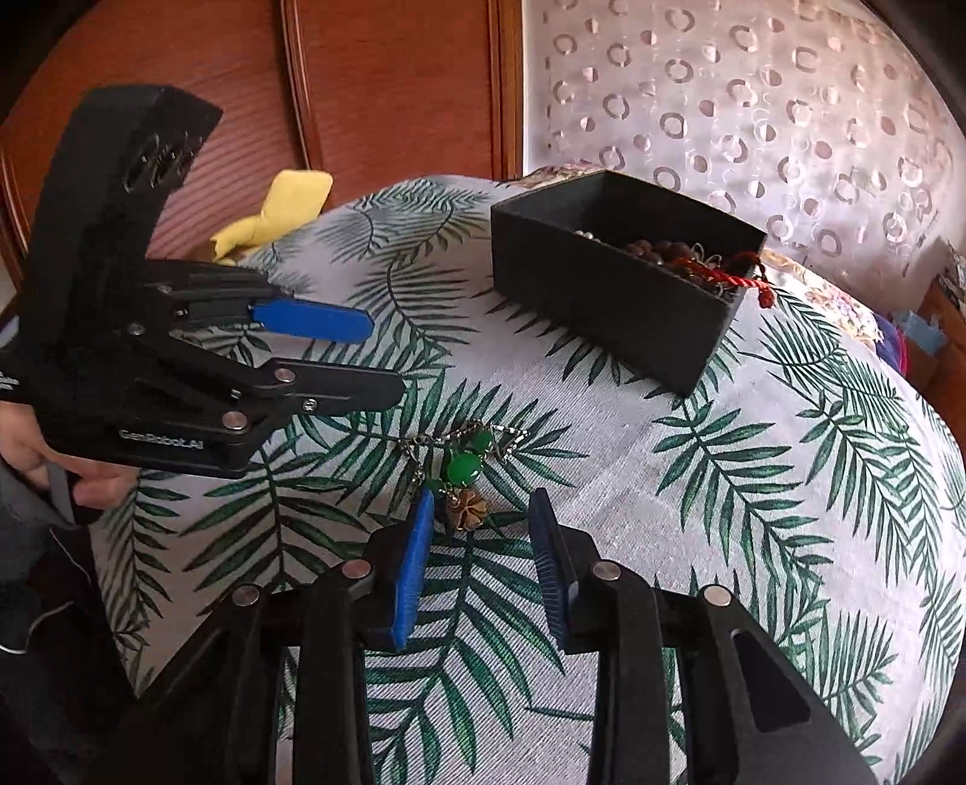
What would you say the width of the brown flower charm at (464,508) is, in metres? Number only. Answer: 0.015
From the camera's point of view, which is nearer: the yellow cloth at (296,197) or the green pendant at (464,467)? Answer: green pendant
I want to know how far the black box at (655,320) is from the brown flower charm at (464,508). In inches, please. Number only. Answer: 4.3
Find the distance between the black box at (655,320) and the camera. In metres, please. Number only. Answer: 0.144
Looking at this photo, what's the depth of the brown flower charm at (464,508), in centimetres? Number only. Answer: 12.9
